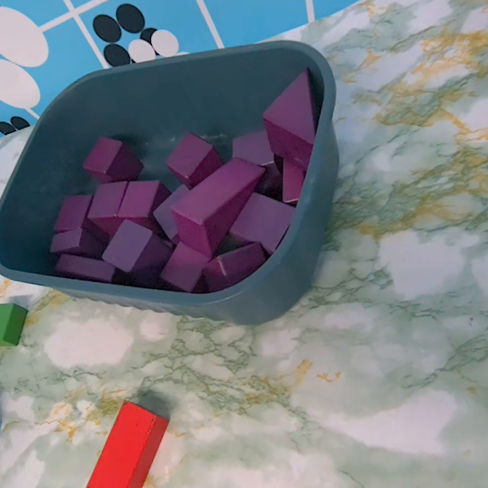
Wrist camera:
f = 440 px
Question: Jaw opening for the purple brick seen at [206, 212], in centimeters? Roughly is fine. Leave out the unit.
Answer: 3

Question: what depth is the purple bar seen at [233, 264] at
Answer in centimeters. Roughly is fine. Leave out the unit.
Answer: 26

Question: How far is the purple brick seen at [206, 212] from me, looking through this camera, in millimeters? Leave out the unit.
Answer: 262

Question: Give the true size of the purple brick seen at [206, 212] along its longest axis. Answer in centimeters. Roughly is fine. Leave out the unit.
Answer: 6

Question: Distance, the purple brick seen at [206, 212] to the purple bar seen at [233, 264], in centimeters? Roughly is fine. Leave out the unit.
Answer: 3

